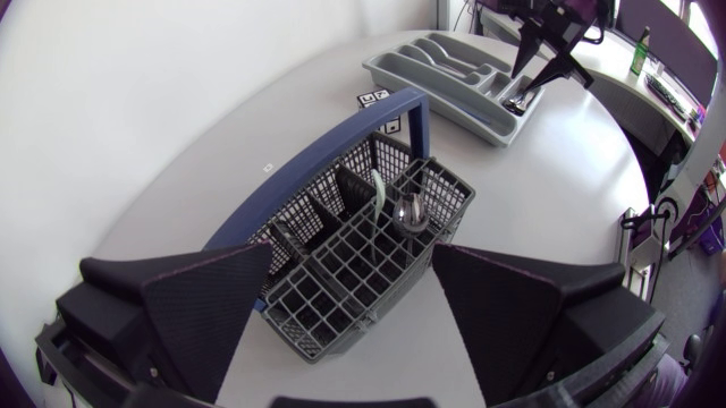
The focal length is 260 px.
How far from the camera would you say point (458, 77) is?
1.702ft

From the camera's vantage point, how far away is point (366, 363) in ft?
0.826

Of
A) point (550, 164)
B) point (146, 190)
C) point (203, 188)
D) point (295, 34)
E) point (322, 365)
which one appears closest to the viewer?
point (322, 365)

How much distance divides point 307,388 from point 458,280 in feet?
0.899

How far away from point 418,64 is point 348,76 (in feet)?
0.608

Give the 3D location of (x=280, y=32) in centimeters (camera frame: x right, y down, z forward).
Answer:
(-20.0, -42.7, 60.7)

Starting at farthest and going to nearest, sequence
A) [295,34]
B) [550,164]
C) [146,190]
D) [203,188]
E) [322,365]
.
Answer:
[295,34], [146,190], [203,188], [550,164], [322,365]

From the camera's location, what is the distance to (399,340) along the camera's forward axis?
0.864ft

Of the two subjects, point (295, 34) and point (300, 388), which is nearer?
point (300, 388)

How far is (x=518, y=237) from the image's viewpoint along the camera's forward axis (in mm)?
310

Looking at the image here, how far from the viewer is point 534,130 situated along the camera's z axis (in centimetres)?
42.2

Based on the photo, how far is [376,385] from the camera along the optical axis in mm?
233

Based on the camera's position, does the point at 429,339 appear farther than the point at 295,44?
No

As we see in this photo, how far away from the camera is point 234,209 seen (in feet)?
1.364

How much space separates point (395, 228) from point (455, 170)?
0.738ft

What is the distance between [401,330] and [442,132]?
346mm

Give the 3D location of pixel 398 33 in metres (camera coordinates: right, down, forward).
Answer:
(0.159, -0.523, 0.767)

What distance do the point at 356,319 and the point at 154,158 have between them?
0.615 meters

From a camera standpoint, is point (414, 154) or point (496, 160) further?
point (496, 160)

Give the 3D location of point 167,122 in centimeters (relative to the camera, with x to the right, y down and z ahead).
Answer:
(-44.8, -15.1, 49.3)

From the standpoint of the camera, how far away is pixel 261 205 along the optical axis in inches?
5.54

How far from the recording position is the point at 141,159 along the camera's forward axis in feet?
1.543

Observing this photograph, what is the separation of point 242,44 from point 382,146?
0.508m
